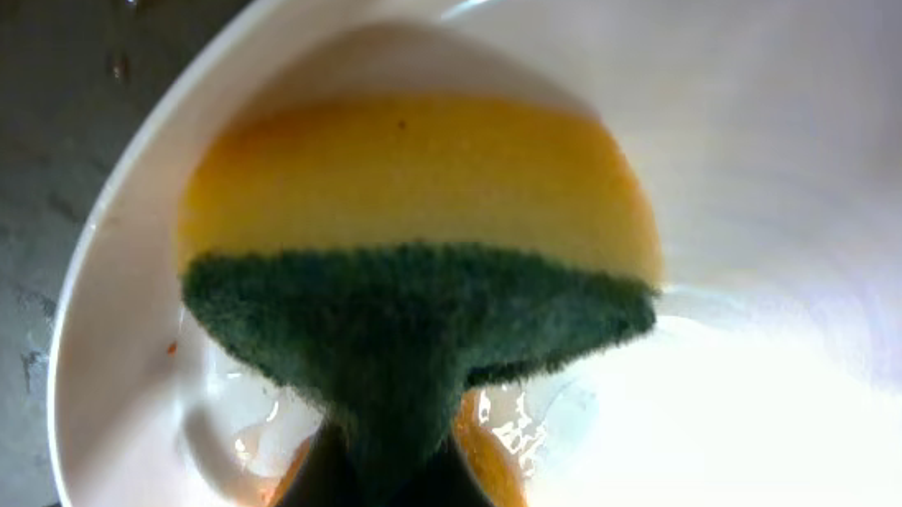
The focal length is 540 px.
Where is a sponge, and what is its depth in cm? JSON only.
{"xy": [418, 257], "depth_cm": 6.6}
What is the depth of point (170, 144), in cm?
7.2
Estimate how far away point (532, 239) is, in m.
0.071
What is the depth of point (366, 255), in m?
0.066
